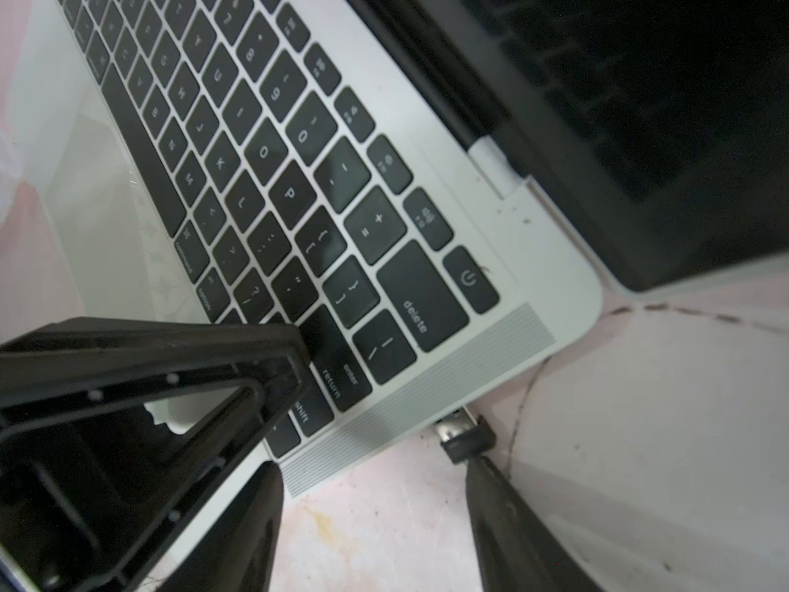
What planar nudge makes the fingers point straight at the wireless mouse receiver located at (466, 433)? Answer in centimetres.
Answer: The horizontal and vertical correction to target the wireless mouse receiver located at (466, 433) is 2.6 centimetres to the right and 1.3 centimetres up.
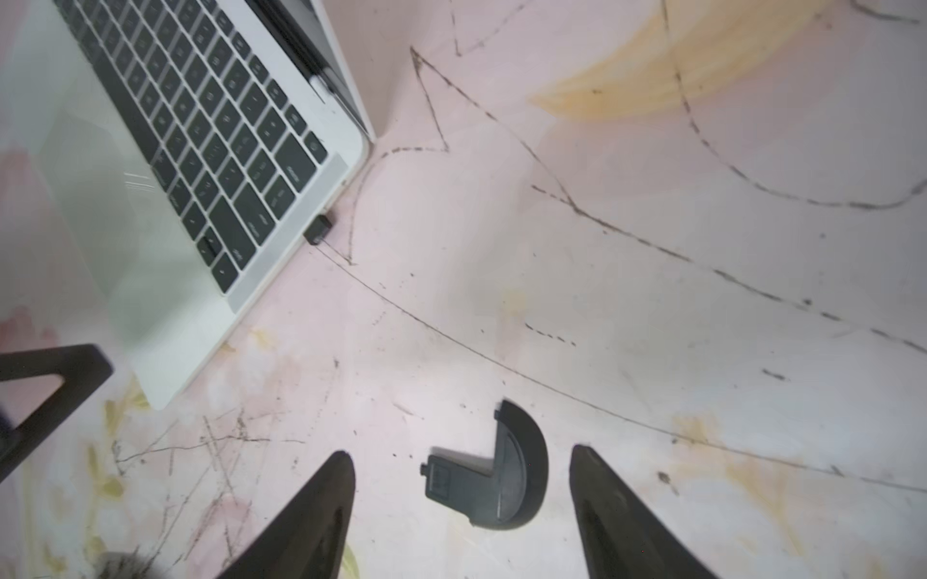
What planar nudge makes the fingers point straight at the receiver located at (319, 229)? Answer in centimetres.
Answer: The horizontal and vertical correction to target the receiver located at (319, 229) is 7.2 centimetres to the left and 3.7 centimetres up.
